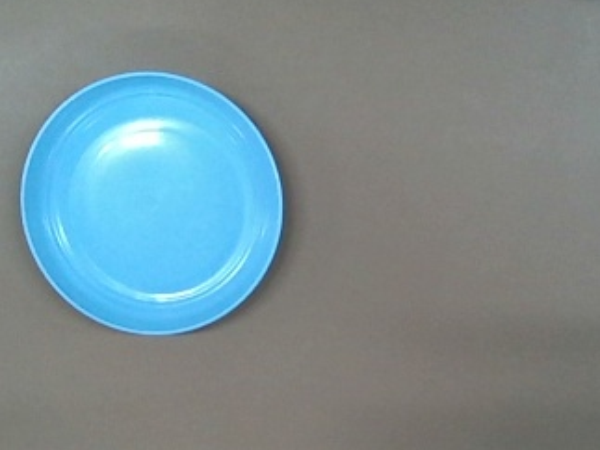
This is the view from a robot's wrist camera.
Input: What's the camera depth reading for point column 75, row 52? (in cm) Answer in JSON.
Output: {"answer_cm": 56.1}
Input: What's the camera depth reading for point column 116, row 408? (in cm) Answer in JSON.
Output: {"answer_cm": 58.6}
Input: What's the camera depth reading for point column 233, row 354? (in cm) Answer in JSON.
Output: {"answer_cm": 58.5}
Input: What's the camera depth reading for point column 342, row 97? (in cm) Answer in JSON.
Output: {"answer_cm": 57.0}
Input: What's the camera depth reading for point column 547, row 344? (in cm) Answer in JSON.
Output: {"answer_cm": 59.1}
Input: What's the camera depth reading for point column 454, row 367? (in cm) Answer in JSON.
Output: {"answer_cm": 59.1}
